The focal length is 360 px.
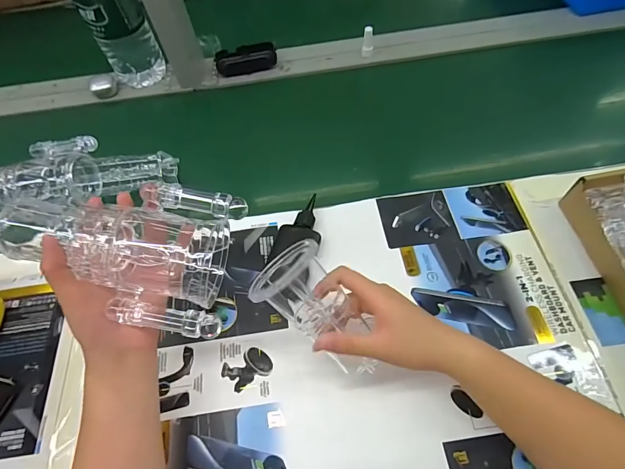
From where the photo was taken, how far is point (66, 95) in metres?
0.654

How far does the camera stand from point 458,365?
0.295 metres

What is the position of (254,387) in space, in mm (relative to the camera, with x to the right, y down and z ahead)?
(-63, 167, 383)

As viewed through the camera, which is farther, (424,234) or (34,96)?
(34,96)

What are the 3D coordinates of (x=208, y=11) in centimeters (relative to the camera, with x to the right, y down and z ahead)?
(-25.9, -55.5, 90.5)

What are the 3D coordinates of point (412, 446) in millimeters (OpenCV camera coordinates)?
(99, 211, 350)

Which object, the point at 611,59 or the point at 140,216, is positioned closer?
the point at 140,216

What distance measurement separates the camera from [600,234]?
40.4 cm

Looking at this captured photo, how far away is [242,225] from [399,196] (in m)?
0.217

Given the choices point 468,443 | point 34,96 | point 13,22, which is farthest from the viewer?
point 13,22

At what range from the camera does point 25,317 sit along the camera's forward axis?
0.443 m

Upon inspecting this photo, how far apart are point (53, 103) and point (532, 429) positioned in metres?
0.843

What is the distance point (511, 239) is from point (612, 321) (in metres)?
0.135

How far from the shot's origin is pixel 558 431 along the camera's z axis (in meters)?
0.296

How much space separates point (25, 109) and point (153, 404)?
61.9 centimetres

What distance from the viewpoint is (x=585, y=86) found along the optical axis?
1015 mm

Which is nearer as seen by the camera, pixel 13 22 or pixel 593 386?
pixel 593 386

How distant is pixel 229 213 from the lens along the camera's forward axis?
32.7 centimetres

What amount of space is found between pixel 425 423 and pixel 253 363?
19.1 cm

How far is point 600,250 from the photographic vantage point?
41.1 centimetres

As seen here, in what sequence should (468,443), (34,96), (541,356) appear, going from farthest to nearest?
(34,96), (541,356), (468,443)

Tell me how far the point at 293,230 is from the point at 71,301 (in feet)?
0.824

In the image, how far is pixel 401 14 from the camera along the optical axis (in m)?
0.881
